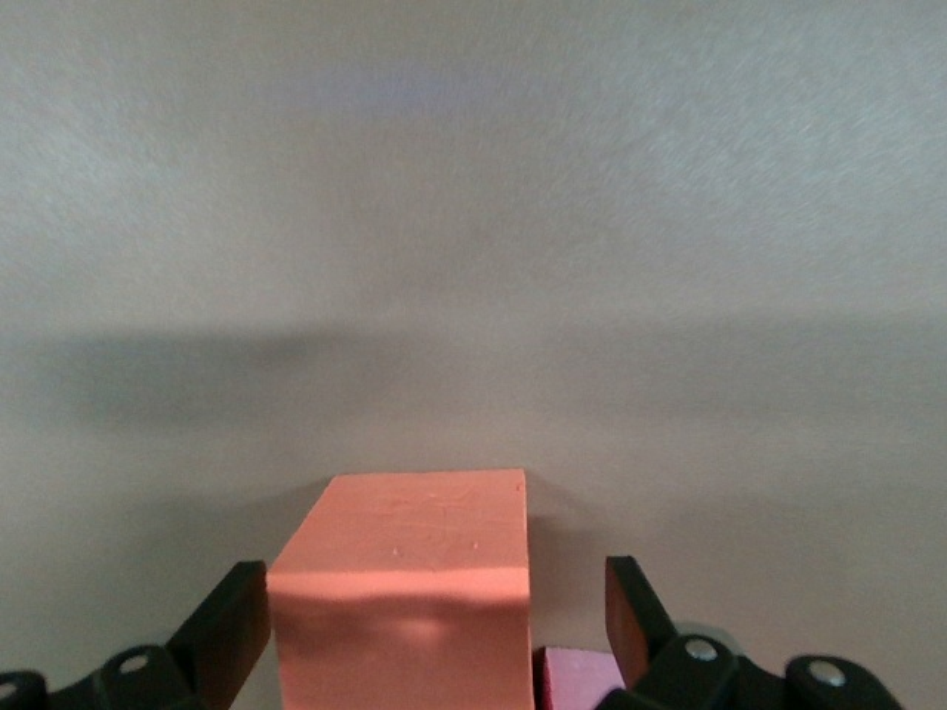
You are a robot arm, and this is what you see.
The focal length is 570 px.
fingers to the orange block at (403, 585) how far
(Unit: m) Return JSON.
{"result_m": 0.039}
